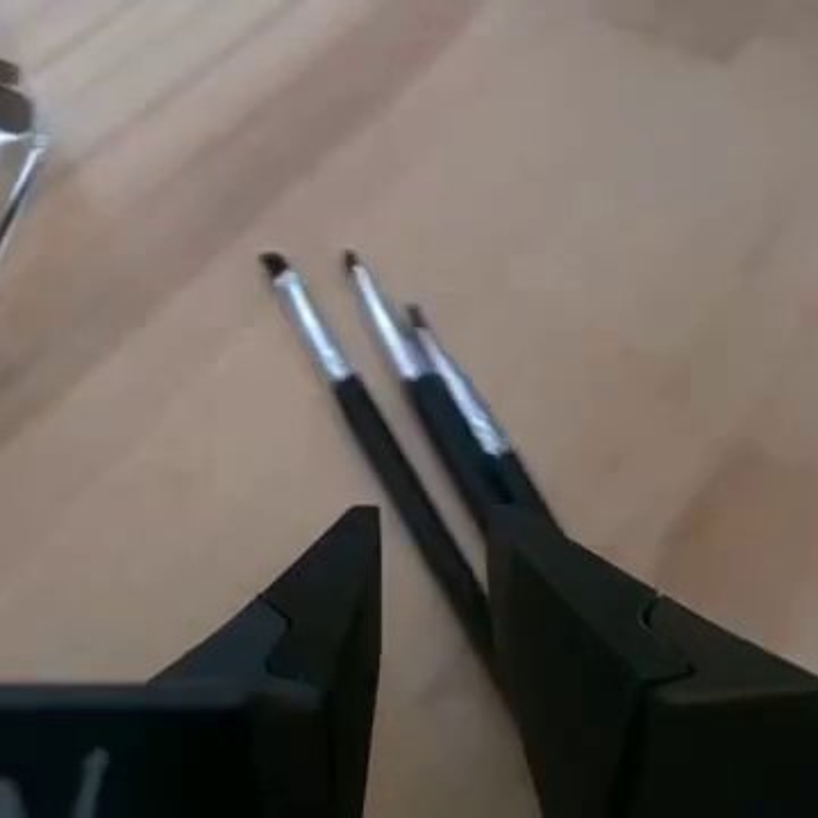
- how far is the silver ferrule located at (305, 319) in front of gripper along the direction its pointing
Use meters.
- 0.06 m
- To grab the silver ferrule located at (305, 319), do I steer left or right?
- Left
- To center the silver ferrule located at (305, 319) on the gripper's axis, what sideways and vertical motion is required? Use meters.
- 0.02 m to the left / 0.02 m up
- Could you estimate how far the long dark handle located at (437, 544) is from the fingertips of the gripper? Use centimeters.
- 2 cm
